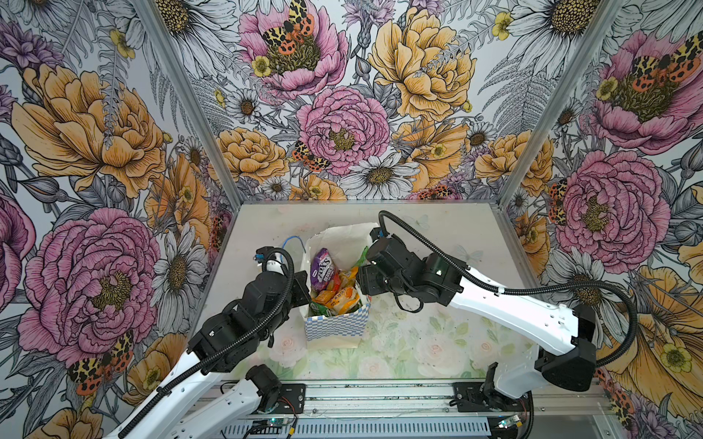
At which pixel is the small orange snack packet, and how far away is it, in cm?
(324, 297), 79.9 cm
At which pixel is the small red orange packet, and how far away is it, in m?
(337, 282), 0.829 m
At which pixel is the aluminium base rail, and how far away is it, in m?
(416, 409), 0.748 m
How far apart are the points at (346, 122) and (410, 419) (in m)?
0.93
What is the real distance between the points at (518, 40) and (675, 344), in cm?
85.1
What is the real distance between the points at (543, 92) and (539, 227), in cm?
47.2
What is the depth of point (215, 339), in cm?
44.5
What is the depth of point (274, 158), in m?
1.09
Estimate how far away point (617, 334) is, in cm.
73.8
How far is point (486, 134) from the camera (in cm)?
103.3
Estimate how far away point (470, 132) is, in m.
1.02
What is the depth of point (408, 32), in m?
0.79
